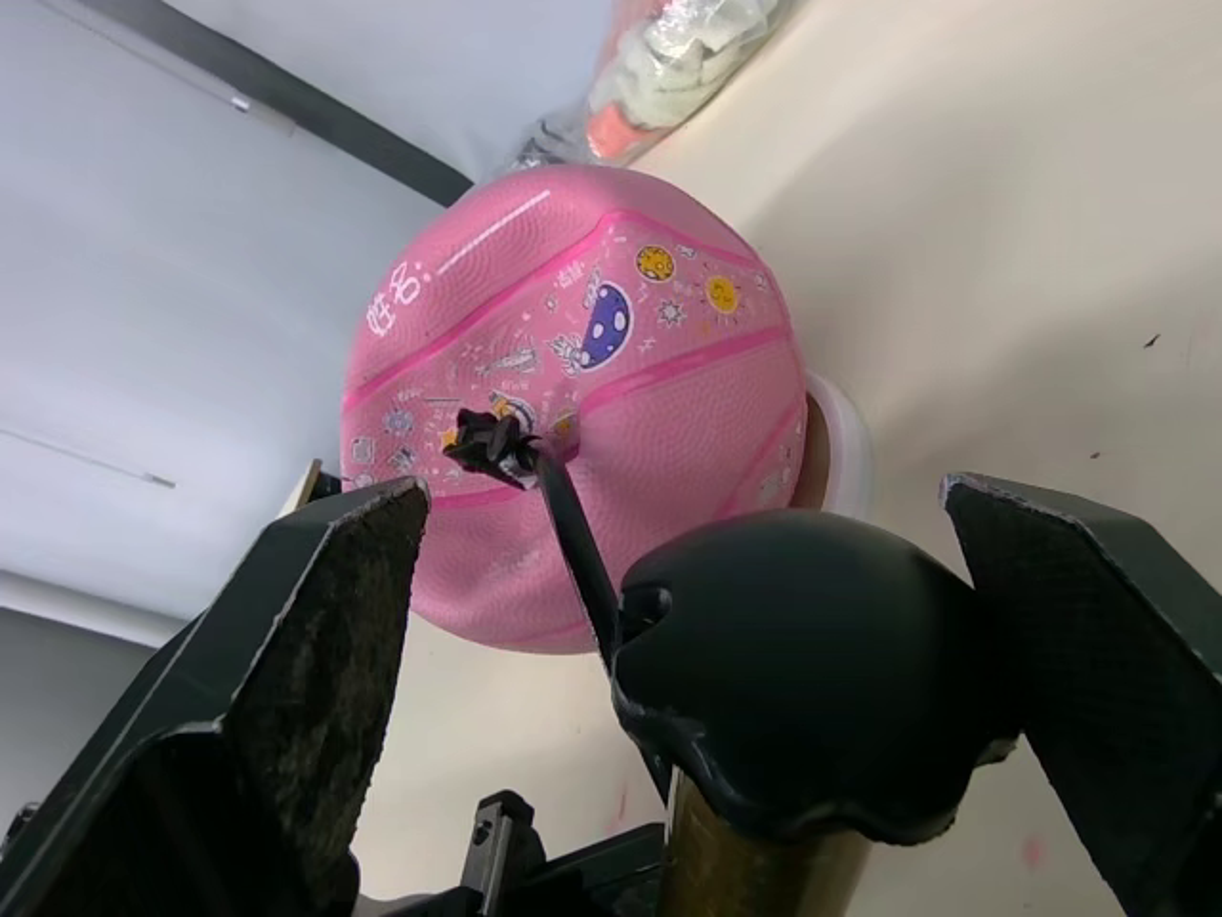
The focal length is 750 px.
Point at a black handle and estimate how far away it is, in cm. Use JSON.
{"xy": [791, 669], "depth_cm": 6.9}
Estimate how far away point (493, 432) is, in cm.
19.1
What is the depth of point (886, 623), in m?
0.073
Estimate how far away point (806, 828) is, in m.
0.063
